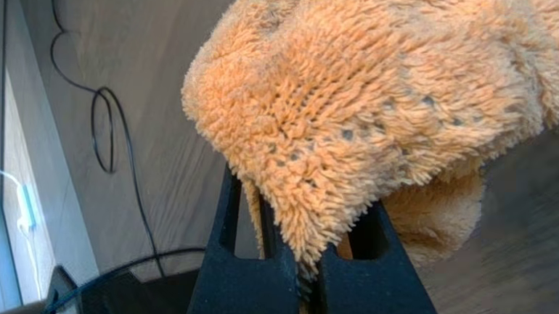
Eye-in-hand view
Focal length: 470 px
1. Can you tell if pixel (512, 162) is closer to the camera than pixel (153, 241)?
1) Yes
2) No
1
2. Let me know the depth of pixel (56, 61).
1) 856 mm
2) 1936 mm
3) 1287 mm
3
3. Estimate the camera's range to pixel (169, 62).
1) 691 mm
2) 396 mm
1
4. Compute the depth of pixel (556, 154) in camera coordinates.
1) 28 mm
2) 60 mm
3) 285 mm
4) 131 mm
3
5. So how far away from us is pixel (540, 194) in this picture?
1) 172 mm
2) 101 mm
3) 295 mm
3
6. Report the depth value at pixel (544, 226).
1) 182 mm
2) 483 mm
3) 112 mm
4) 296 mm
4
